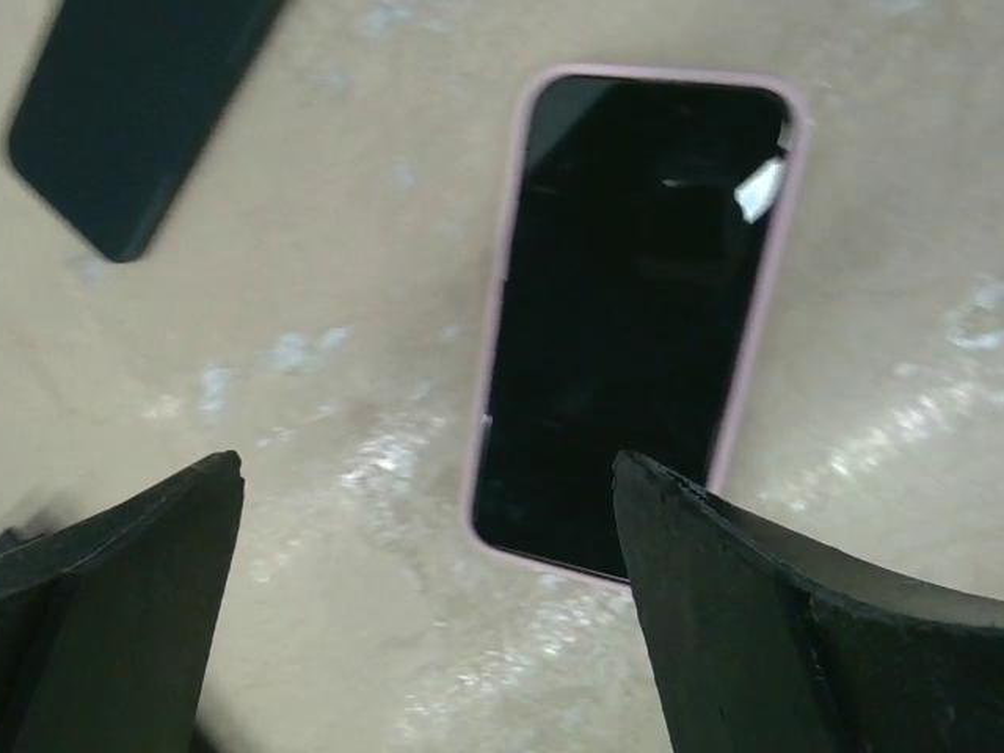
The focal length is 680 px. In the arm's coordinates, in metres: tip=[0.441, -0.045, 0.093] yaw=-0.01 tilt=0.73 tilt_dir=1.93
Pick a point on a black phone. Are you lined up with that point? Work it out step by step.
Black phone: at (137, 110)
Where the gripper would land, going straight down: (493, 438)
Error right in the image ~ -0.125 m
Error up in the image ~ 0.107 m
Image right, in the arm's axes = (cos(yaw), sin(yaw)) = (cos(-0.01), sin(-0.01)) = (1.000, -0.010)
Image up, in the arm's axes = (-sin(yaw), cos(yaw)) = (0.010, 1.000)
Move = error right * image right + error up * image up = -0.125 * (1.000, -0.010) + 0.107 * (0.010, 1.000) = (-0.124, 0.108) m
Goal = tip + move = (0.441, -0.045) + (-0.124, 0.108) = (0.317, 0.063) m
Length of the move = sqrt((-0.124)**2 + 0.108**2) = 0.164 m
Lined up (within 0.02 m)? 0.164 >= 0.02, so no
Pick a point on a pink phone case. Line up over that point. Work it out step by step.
Pink phone case: at (631, 300)
Where the gripper would land, going straight down: (493, 438)
Error right in the image ~ 0.040 m
Error up in the image ~ 0.043 m
Image right, in the arm's axes = (cos(yaw), sin(yaw)) = (cos(-0.01), sin(-0.01)) = (1.000, -0.010)
Image up, in the arm's axes = (-sin(yaw), cos(yaw)) = (0.010, 1.000)
Move = error right * image right + error up * image up = 0.040 * (1.000, -0.010) + 0.043 * (0.010, 1.000) = (0.040, 0.043) m
Goal = tip + move = (0.441, -0.045) + (0.040, 0.043) = (0.481, -0.002) m
Length of the move = sqrt(0.040**2 + 0.043**2) = 0.059 m
Lined up to begin with (within 0.02 m)? 0.059 >= 0.02, so no
